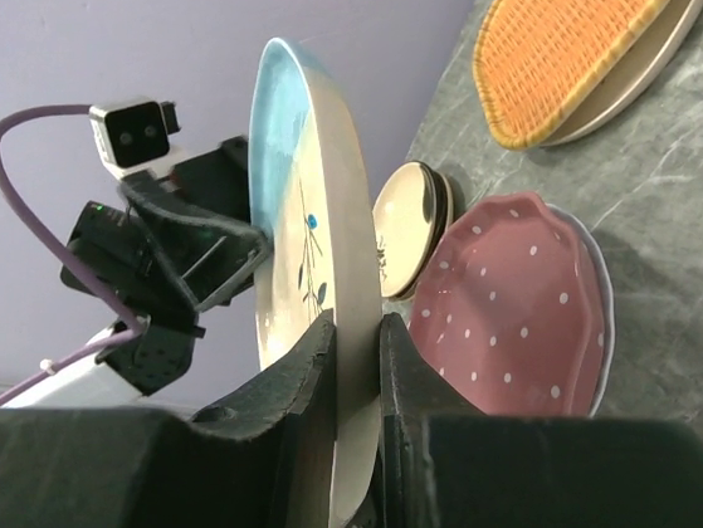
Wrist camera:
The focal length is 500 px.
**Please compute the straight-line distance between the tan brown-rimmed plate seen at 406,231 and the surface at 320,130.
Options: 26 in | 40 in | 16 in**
16 in

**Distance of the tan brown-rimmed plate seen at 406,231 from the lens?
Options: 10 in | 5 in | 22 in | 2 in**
22 in

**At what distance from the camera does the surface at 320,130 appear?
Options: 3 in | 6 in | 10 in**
6 in

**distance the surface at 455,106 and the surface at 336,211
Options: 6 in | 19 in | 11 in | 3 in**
19 in

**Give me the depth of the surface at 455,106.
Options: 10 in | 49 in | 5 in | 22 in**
22 in

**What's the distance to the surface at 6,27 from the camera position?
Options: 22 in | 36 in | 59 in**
22 in

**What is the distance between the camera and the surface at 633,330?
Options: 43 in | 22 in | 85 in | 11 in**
11 in

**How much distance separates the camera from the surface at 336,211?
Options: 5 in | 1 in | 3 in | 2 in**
5 in

